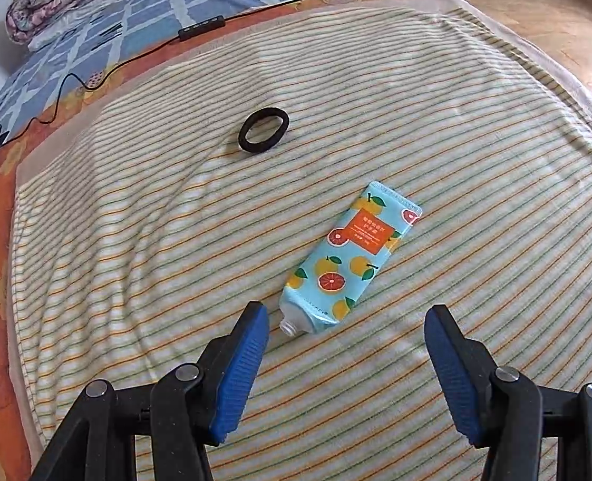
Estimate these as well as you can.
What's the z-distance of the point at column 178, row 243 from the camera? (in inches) 7.7 inches
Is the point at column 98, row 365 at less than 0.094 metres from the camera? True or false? false
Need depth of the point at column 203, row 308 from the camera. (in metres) 0.175 metres
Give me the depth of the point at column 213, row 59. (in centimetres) 28.6 centimetres
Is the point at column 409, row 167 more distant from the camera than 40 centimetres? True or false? false
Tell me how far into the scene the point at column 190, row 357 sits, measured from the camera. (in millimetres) 163 millimetres
